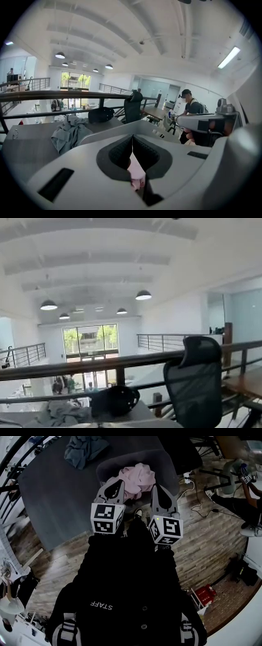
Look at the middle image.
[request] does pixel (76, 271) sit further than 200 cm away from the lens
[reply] Yes
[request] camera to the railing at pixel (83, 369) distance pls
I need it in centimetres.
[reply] 79.1 cm
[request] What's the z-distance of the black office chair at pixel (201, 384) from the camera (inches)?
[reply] 31.0 in
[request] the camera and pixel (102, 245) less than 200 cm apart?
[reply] No
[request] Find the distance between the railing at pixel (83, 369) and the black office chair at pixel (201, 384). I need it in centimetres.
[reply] 75.3 cm
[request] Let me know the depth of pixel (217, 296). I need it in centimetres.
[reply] 452.8 cm
